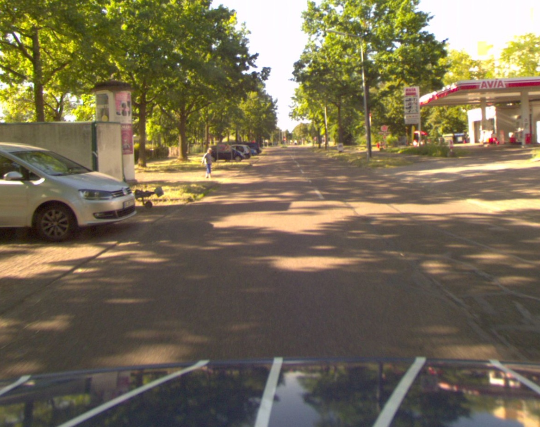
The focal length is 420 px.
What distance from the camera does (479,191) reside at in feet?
42.1

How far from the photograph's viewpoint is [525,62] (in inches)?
2343

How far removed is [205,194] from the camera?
13.7m

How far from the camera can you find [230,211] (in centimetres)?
1086

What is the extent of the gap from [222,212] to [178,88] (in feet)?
71.4

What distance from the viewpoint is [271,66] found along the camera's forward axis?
3790 cm

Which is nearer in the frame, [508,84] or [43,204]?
[43,204]

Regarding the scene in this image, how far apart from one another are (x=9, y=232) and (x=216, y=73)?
2071 centimetres

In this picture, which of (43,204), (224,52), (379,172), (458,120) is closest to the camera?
(43,204)

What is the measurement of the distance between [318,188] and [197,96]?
25.1 m

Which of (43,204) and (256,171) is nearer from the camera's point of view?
(43,204)

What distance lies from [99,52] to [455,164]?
60.6ft

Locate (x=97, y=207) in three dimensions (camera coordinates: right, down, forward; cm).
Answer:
(-300, -13, 744)

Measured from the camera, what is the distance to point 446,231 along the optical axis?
309 inches

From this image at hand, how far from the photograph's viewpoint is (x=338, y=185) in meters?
16.2

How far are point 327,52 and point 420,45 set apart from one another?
642cm

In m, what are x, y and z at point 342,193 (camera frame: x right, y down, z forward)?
(2.37, -0.70, 13.84)

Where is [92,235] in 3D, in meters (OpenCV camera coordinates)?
(-3.02, 0.34, 7.39)

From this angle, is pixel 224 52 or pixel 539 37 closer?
pixel 224 52

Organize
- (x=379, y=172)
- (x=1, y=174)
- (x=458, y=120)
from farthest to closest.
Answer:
1. (x=458, y=120)
2. (x=379, y=172)
3. (x=1, y=174)

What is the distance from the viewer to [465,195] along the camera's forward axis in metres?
12.2

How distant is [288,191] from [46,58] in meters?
11.7

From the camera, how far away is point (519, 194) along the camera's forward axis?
11.7 meters
